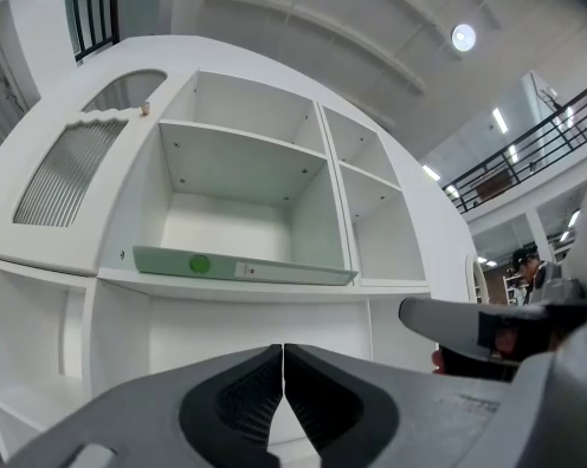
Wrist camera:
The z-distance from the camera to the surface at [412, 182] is 128.2 cm.
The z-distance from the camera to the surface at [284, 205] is 61.0 cm.
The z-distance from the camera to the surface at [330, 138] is 49.3 cm.
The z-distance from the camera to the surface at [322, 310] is 53.0 cm.
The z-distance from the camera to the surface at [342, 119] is 62.9 cm.
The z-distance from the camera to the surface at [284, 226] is 60.2 cm.
